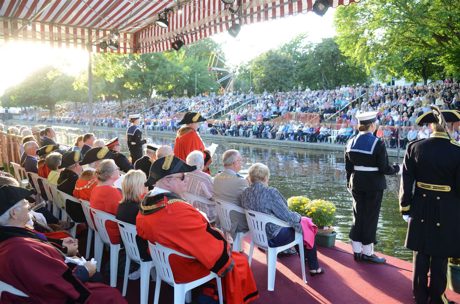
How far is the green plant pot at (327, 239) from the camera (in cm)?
480.1
